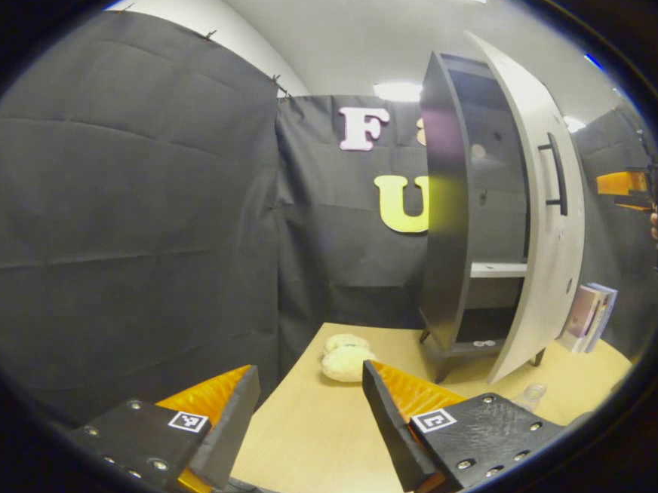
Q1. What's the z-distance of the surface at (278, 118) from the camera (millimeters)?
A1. It's roughly 1288 millimeters from the lens.

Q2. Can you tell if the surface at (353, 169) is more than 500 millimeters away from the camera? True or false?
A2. True.

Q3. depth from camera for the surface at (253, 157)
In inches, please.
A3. About 43.1 inches.

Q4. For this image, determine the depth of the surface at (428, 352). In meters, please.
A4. Roughly 0.695 meters from the viewpoint.

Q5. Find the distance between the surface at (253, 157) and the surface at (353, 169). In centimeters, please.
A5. Close to 54.0 centimeters.

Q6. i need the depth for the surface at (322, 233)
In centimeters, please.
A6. Around 118.7 centimeters.

